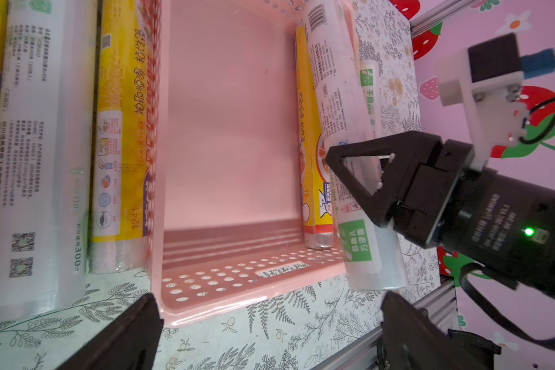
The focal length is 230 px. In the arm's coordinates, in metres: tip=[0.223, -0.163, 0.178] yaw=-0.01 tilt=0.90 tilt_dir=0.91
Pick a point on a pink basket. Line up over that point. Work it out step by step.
Pink basket: at (230, 257)
Spot straight below the gripper: (169, 253)
Error right in the picture: about 0.065 m
Error up in the picture: about -0.009 m
Picture right, in the arm's axes = (cos(yaw), sin(yaw)) = (cos(-0.01), sin(-0.01)) = (1.000, -0.010)
Picture up, in the arm's axes = (-sin(yaw), cos(yaw)) = (0.010, 1.000)
Move = error right * picture right + error up * picture up = 0.065 * (1.000, -0.010) + (-0.009) * (0.010, 1.000) = (0.065, -0.010) m
Goal = tip + move = (0.223, -0.163) + (0.065, -0.010) = (0.288, -0.173) m
Length of the move = sqrt(0.065^2 + (-0.010)^2) = 0.066 m
Lined up to begin with (within 0.02 m)? 0.066 >= 0.02, so no
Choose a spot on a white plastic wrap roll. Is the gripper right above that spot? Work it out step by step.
White plastic wrap roll: at (35, 255)
Spot straight below the gripper: (169, 253)
Error right in the picture: about -0.089 m
Error up in the picture: about 0.010 m
Picture right, in the arm's axes = (cos(yaw), sin(yaw)) = (cos(-0.01), sin(-0.01)) = (1.000, -0.010)
Picture up, in the arm's axes = (-sin(yaw), cos(yaw)) = (0.010, 1.000)
Move = error right * picture right + error up * picture up = -0.089 * (1.000, -0.010) + 0.010 * (0.010, 1.000) = (-0.089, 0.011) m
Goal = tip + move = (0.223, -0.163) + (-0.089, 0.011) = (0.134, -0.152) m
Length of the move = sqrt((-0.089)^2 + 0.011^2) = 0.090 m
Lined up (within 0.02 m)? 0.090 >= 0.02, so no
